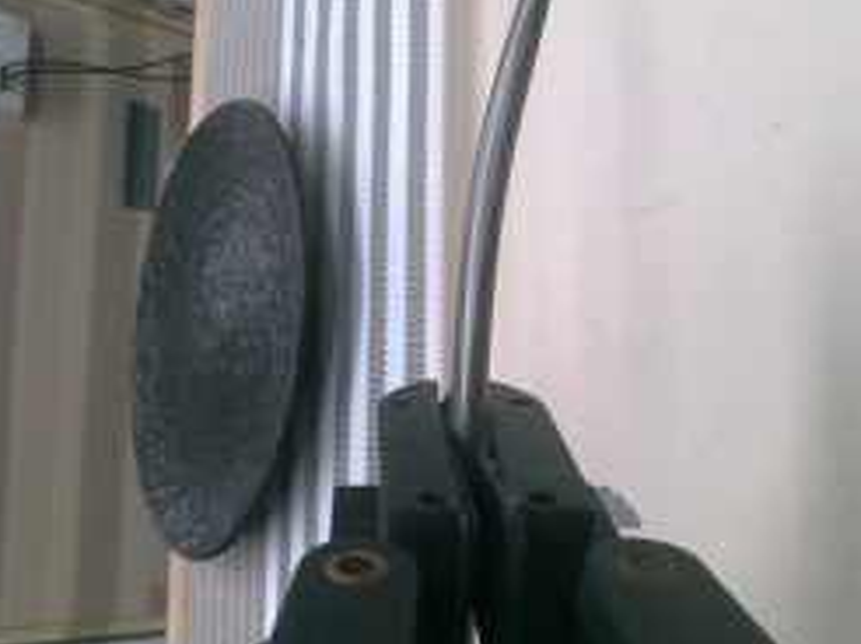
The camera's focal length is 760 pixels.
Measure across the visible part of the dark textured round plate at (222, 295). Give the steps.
True size ~ 20.0 cm
Opposite edges: (205, 559), (236, 101)
Size in the image = sqrt((236 - 205)**2 + (559 - 101)**2) = 459 px
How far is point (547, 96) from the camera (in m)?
0.201
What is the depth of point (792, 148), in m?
0.145
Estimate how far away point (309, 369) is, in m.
0.305
